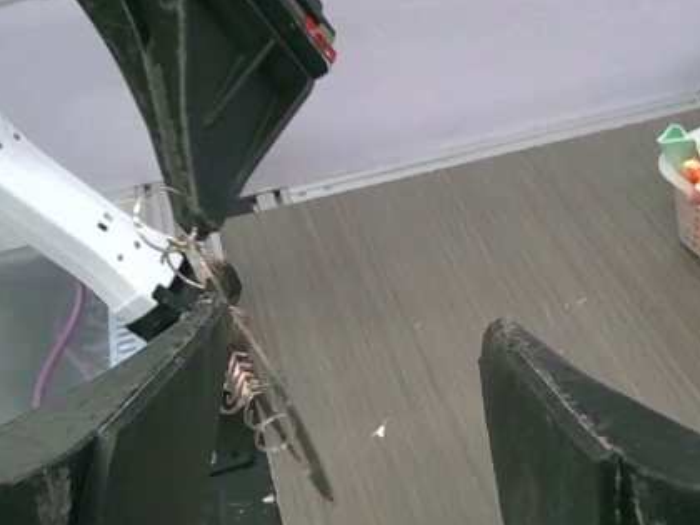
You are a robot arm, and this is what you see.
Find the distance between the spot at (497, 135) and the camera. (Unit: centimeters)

97.8

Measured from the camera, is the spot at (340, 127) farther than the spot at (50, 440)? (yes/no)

Yes

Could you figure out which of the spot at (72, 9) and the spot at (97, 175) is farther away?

spot at (97, 175)

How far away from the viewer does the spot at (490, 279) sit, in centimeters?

74.3

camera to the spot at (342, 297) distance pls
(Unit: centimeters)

74.2

